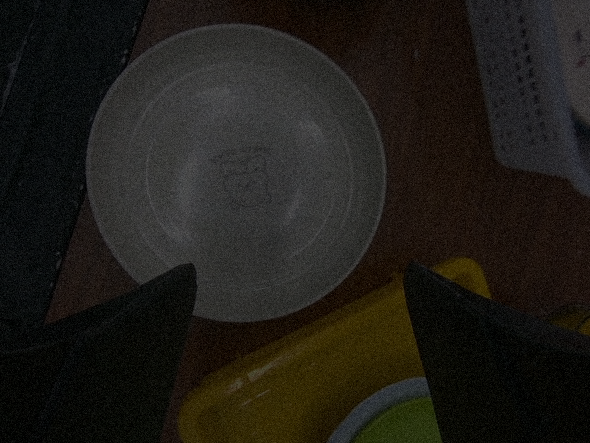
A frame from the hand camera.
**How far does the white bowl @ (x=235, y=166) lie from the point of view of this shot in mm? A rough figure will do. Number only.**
261

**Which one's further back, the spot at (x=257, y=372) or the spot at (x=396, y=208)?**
spot at (x=396, y=208)

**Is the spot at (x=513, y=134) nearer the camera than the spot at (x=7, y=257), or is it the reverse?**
spot at (x=7, y=257)

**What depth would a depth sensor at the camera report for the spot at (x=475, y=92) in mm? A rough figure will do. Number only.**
356

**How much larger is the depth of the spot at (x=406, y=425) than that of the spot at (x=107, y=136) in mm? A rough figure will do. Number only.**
66

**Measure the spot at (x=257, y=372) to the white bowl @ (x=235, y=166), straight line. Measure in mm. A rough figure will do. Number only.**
142

